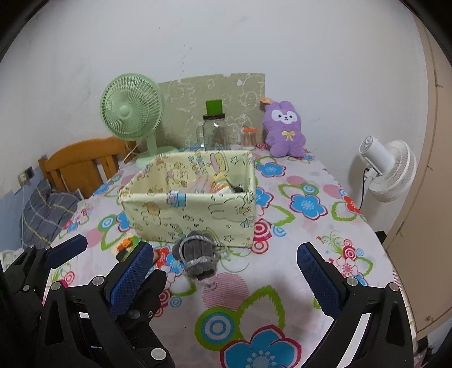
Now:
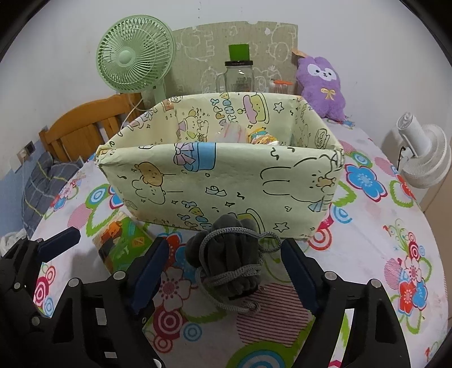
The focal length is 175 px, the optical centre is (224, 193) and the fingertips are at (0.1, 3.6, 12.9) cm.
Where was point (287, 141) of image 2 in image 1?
[242, 183]
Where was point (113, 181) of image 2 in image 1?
[129, 212]
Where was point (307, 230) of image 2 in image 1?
[245, 240]
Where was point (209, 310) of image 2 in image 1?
[186, 288]
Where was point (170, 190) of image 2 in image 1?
[163, 217]
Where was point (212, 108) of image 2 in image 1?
[190, 163]
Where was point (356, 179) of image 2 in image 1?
[299, 205]
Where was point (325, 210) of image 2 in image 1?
[251, 226]
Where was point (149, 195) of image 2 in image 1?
[151, 220]
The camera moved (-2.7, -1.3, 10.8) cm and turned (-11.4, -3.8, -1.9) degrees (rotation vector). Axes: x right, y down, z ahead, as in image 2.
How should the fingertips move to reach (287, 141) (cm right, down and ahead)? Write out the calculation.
Same point in image 1: (242, 183)
Lens distortion: too large to triangulate
Depth ≈ 22.8 cm
Right of the camera ≈ 8.8 cm
Down from the camera ≈ -7.4 cm
From the fingertips = (right, down, depth) - fingertips = (8.8, -7.4, 22.8) - (0.1, 3.6, 12.9) = (8.7, -11.0, 9.9) cm
Would the fingertips close on that exact spot? no
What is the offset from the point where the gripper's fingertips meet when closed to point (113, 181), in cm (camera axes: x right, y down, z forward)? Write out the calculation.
Same point in image 1: (129, 212)
Lens distortion: large, but it has little effect on this depth
With the camera's turn undone = (129, 212) rotated by (11.4, 3.8, 1.9) degrees = (144, 174)
Shift in x = 144 - 113 = 31 px
Pixels from centre = 144 - 224 = -80 px
Depth = (focal length * move right - pixels from centre * move ahead) / shift = (175 * (-2.7) - (-80) * 10.8) / 31 = (-472.5 - (-864)) / 31 = 391.5 / 31 = 12.6 cm
Right of the camera ≈ -9.4 cm
Down from the camera ≈ -1.1 cm
From the fingertips = (right, down, depth) - fingertips = (-9.4, -1.1, 12.6) - (0.1, 3.6, 12.9) = (-9.5, -4.7, -0.3) cm
Would the fingertips close on that exact spot? no
